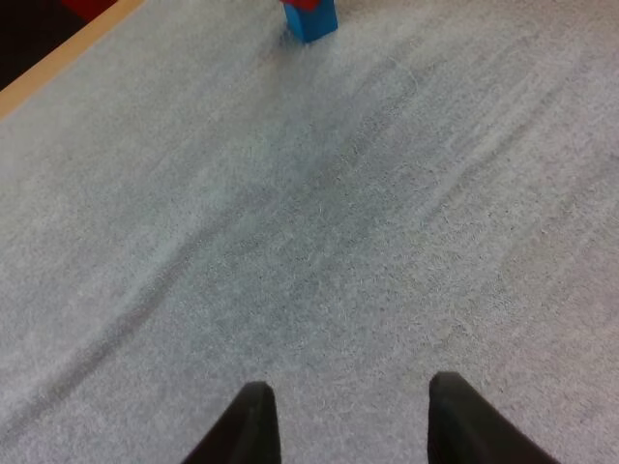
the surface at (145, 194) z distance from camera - 52.3 cm.
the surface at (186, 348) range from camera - 44.1 cm.
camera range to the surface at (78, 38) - 65.6 cm.
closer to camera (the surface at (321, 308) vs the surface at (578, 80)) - The surface at (321, 308).
